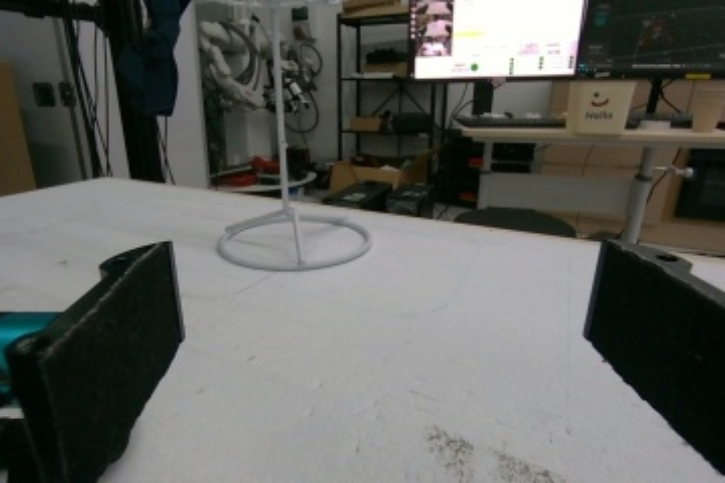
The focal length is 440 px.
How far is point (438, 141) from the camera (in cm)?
313.7
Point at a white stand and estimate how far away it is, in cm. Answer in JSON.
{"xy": [242, 226], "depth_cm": 42.6}
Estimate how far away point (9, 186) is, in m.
1.905
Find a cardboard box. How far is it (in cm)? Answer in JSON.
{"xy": [403, 170], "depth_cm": 262.6}
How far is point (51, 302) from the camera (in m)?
0.294
